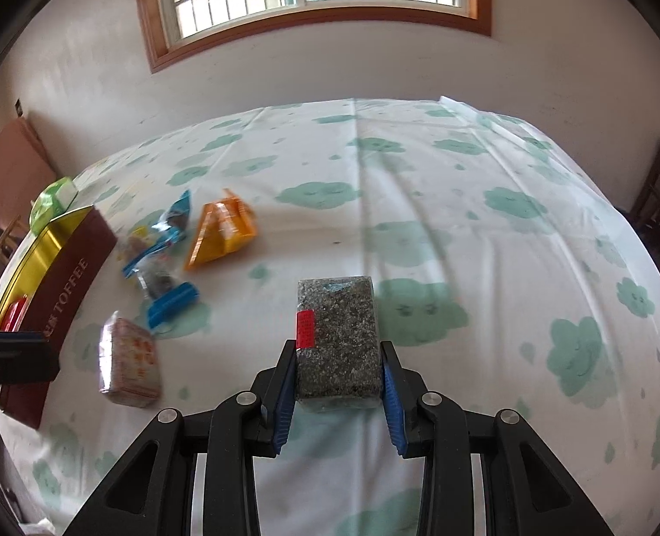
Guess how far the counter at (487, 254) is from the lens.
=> 0.165 meters
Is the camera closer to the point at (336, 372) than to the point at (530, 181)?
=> yes
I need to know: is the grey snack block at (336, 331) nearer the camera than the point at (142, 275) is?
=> yes
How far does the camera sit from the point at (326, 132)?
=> 0.327 meters
